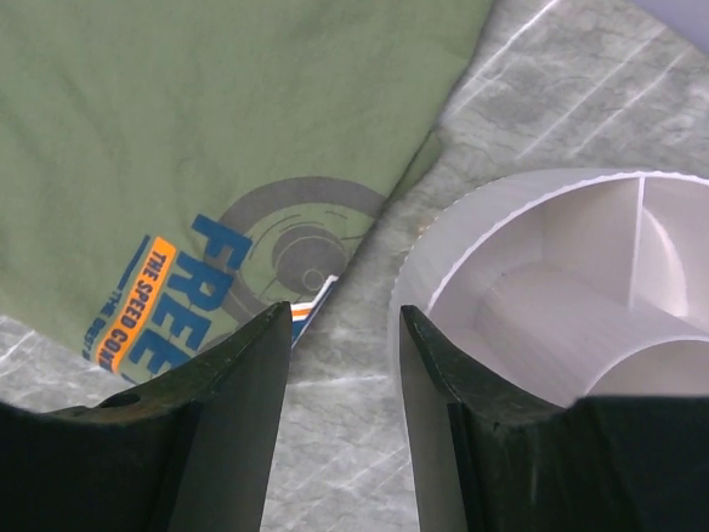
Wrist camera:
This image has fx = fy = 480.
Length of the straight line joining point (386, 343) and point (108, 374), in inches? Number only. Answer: 5.9
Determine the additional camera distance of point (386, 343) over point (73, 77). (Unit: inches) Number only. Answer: 2.0
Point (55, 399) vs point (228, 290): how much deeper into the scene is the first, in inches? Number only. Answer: 1.6
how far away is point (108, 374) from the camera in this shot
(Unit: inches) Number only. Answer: 10.1
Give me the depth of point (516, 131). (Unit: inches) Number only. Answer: 9.1
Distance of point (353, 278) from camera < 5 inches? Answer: No.
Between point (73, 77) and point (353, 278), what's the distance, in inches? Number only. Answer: 6.1
